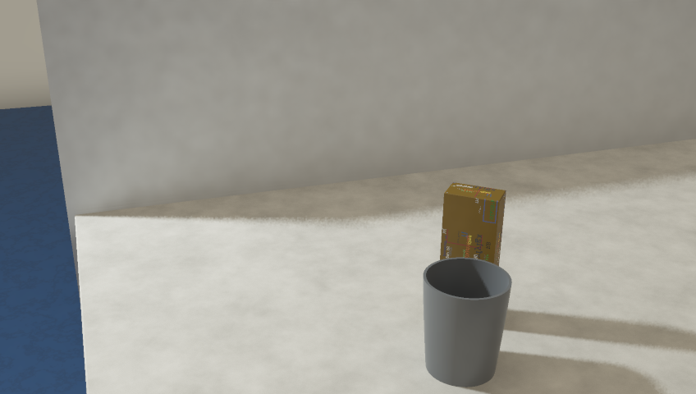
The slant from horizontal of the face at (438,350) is 85°.
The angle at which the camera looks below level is 23°.
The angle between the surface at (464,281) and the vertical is 4°.
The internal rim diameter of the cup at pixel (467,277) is 3.3 inches.
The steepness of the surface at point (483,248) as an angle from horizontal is 90°.
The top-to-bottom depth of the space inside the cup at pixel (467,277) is 4.1 inches.
